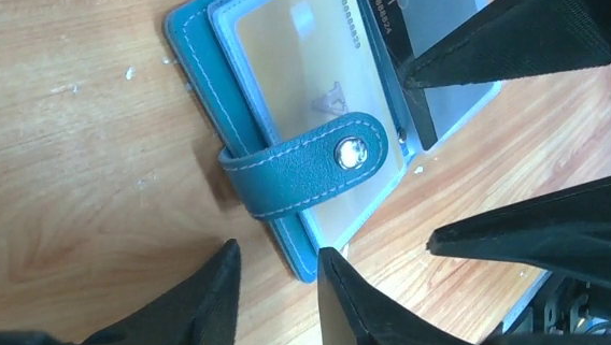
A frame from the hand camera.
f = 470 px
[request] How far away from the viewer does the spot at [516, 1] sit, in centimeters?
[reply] about 14.7 cm
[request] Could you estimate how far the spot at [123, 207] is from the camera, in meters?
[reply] about 0.123 m
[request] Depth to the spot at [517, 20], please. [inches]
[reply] about 6.0 in
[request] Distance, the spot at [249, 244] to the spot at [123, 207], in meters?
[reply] about 0.047 m
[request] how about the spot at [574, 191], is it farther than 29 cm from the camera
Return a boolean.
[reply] false
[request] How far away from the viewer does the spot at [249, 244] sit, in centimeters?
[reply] about 15.5 cm
